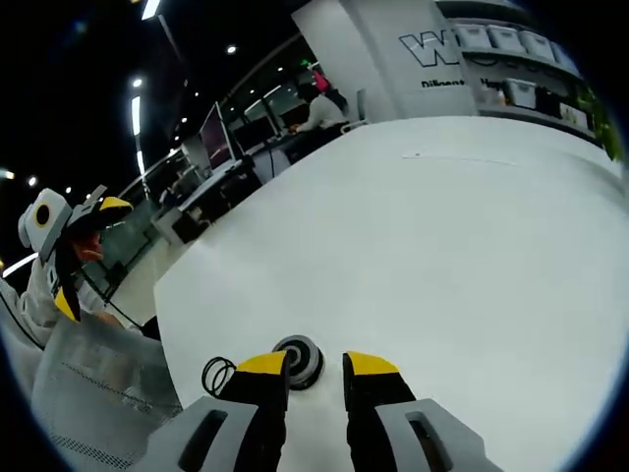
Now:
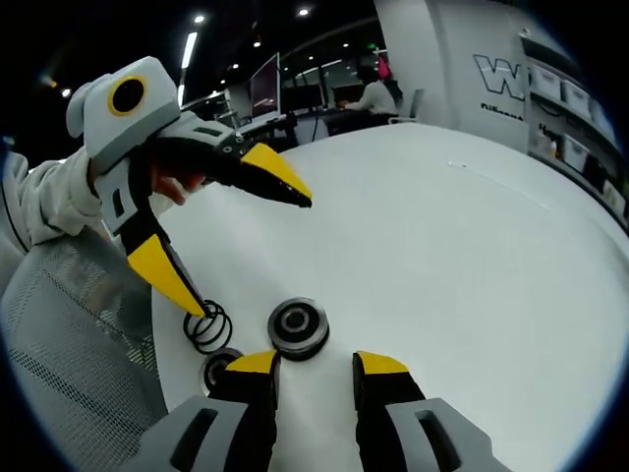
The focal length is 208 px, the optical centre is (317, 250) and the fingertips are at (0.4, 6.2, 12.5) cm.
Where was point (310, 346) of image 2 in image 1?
[307, 375]
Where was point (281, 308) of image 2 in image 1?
[278, 347]
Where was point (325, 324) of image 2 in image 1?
[317, 354]
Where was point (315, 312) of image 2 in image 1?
[306, 346]
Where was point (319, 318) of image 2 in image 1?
[310, 350]
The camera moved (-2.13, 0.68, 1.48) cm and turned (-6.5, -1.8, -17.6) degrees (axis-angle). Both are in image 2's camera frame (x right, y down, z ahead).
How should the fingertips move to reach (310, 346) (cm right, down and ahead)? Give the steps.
Same point in image 1: (307, 375)
Lens distortion: too large to triangulate
Depth by eye ~ 12.1 cm
Right of the camera ~ -0.4 cm
Down from the camera ~ 6.0 cm
Offset = (right, down, depth) - fingertips = (-0.4, 6.0, 12.1) - (0.4, 6.2, 12.5) = (-0.8, -0.2, -0.4) cm
If I closed now, would that point be between the fingertips? yes
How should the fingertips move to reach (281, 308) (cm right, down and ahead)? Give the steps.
Same point in image 1: (278, 347)
Lens distortion: too large to triangulate
Depth by eye ~ 14.3 cm
Right of the camera = (x - centre x) * depth / focal length = (281 - 317) * 14.3 / 208 = -2.5 cm
Down from the camera = (y - centre y) * depth / focal length = (308 - 250) * 14.3 / 208 = 4.0 cm
Offset = (right, down, depth) - fingertips = (-2.5, 4.0, 14.3) - (0.4, 6.2, 12.5) = (-2.9, -2.2, 1.8) cm
If I closed now, would that point be between the fingertips? no
